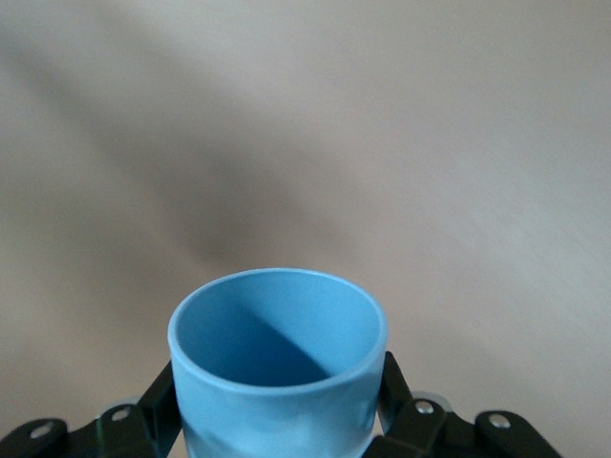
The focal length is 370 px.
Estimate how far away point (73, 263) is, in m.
0.435
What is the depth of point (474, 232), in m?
0.341
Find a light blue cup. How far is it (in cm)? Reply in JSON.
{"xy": [277, 348], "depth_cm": 17.4}
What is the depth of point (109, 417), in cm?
10.6
